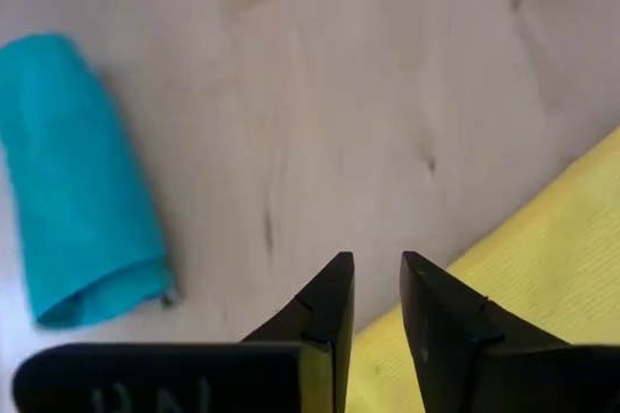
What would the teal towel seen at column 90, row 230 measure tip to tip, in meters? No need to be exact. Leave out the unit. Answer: 0.17
